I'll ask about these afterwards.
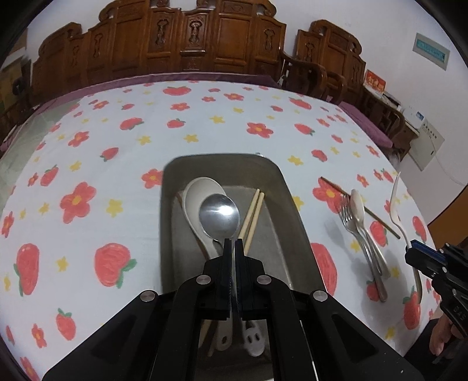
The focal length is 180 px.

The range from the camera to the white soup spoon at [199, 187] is 19 centimeters.
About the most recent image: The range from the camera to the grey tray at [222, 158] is 19 centimeters.
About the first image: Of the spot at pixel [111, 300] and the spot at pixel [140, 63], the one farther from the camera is the spot at pixel [140, 63].
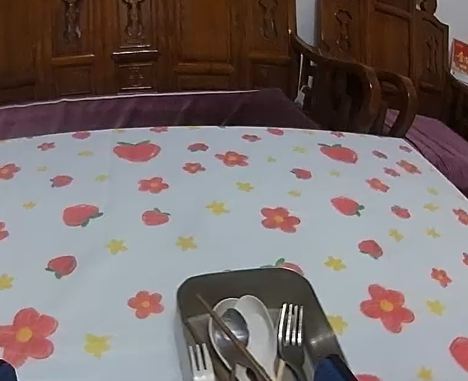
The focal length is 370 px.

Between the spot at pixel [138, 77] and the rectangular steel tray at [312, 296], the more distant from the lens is the spot at pixel [138, 77].
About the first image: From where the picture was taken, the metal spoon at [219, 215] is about 18 centimeters away.
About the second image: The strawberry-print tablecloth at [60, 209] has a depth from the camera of 46 centimeters.
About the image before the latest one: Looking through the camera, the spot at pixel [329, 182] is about 28 centimeters away.
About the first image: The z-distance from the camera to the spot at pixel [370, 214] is 25 centimeters.
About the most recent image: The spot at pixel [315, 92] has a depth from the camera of 118 centimeters.
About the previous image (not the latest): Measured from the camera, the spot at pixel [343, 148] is 37 centimeters away.
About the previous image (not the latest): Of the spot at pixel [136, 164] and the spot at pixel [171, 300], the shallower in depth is the spot at pixel [171, 300].
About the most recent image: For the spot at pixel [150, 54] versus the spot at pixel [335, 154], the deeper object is the spot at pixel [150, 54].
